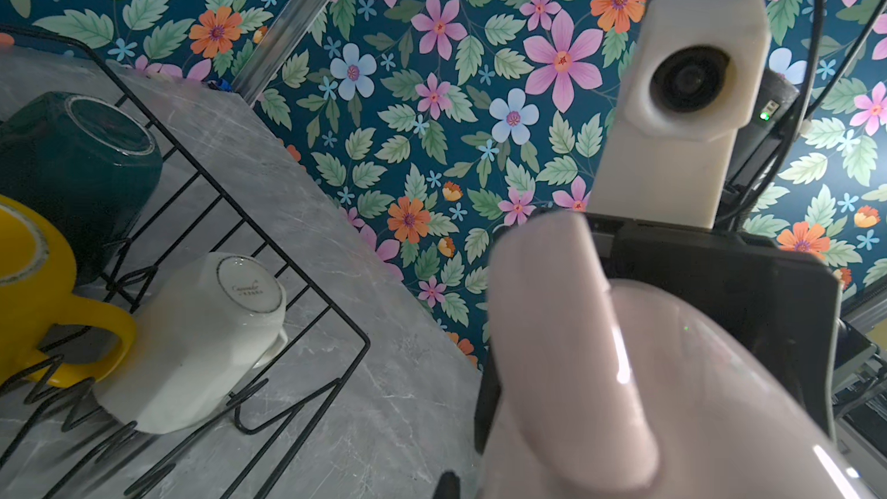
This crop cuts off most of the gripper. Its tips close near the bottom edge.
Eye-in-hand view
Depth to the white mug located at (209, 323), please.
A) 47.1 cm
B) 24.3 cm
C) 12.6 cm
B)
Depth to the black rack located at (124, 445), please.
A) 17.3 cm
B) 11.4 cm
C) 26.3 cm
D) 7.5 cm
C)
Depth to the dark green mug located at (69, 157), please.
A) 15.6 cm
B) 23.1 cm
B)
What is the up/down distance the TCP must travel in the tool frame to align with the dark green mug located at (69, 157)?
A) 3.9 cm up
B) 3.9 cm down
A)
